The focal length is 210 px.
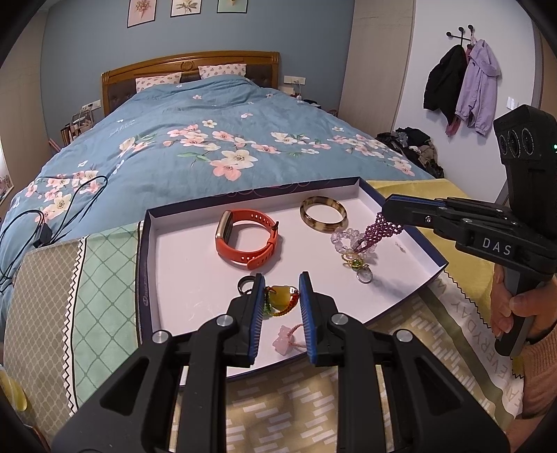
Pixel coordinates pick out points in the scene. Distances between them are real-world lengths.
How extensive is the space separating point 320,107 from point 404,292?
8.227 feet

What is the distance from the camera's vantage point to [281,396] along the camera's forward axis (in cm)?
12.0

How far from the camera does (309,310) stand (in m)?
0.089

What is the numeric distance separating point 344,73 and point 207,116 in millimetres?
2161

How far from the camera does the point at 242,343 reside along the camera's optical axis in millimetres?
72

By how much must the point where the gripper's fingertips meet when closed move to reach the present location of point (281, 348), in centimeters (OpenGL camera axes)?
(0.1, -6.1, -1.6)

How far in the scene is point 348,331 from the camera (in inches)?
2.84

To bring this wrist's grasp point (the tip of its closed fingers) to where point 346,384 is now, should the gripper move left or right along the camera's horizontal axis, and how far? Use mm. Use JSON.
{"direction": "right", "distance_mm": 20}

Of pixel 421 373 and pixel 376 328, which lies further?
pixel 376 328

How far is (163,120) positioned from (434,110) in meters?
1.824

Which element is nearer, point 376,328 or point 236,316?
point 236,316

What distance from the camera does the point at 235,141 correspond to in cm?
65.4

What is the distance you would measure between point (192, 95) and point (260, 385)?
177.5 cm

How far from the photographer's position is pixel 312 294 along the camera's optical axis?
10.2cm

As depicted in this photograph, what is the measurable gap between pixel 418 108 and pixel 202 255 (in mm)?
2028

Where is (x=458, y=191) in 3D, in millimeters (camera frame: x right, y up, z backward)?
(468, 88, -417)

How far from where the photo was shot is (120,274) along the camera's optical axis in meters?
0.176

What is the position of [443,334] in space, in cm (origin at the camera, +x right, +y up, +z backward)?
(17.1, -11.6, -15.4)

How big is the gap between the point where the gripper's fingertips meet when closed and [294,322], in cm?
6.2

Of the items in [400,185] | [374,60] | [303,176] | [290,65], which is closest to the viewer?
[400,185]

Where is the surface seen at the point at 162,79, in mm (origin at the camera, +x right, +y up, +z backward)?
(-1046, 1278, -1347)

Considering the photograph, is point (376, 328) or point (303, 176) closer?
point (376, 328)

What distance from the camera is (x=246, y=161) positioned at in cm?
51.9

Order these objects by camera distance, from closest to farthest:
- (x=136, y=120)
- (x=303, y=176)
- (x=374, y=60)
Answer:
(x=303, y=176)
(x=136, y=120)
(x=374, y=60)

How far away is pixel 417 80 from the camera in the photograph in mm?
1264

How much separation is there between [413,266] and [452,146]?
1659 mm

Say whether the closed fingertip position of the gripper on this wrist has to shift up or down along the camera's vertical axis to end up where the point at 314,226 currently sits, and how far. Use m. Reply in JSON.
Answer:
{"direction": "up", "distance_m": 0.032}
